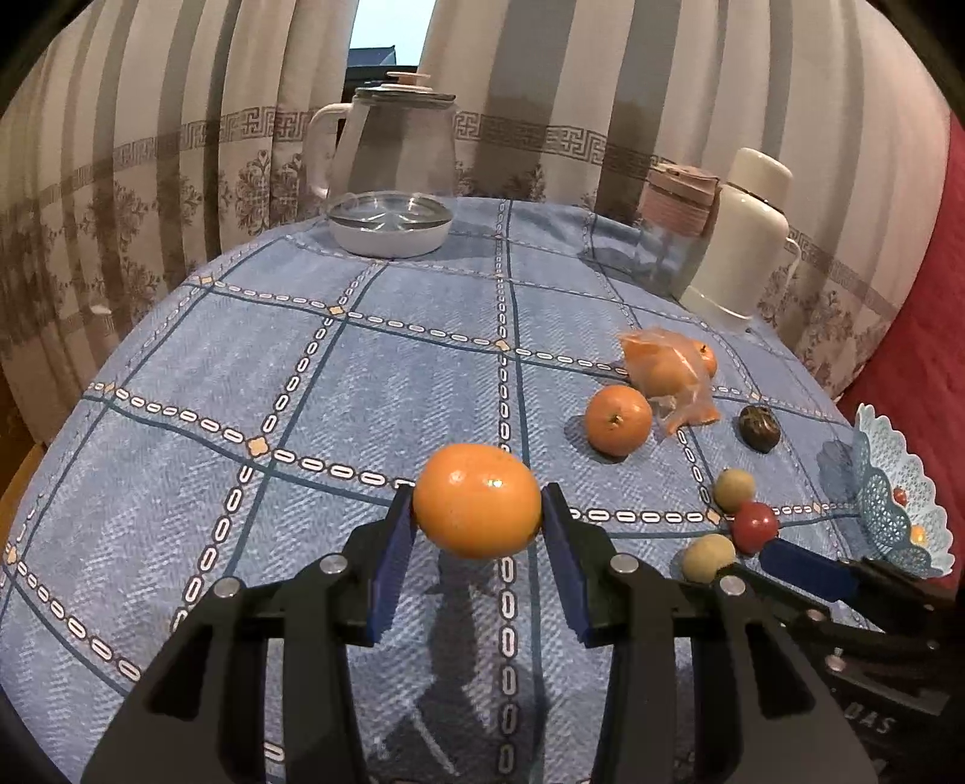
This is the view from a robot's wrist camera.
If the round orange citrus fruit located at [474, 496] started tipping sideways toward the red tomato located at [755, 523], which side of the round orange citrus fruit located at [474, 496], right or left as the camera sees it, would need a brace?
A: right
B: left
A
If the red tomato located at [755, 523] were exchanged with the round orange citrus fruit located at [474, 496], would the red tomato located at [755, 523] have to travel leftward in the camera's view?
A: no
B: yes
B
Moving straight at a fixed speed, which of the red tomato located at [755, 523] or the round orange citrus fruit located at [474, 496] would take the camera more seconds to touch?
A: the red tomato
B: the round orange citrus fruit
A
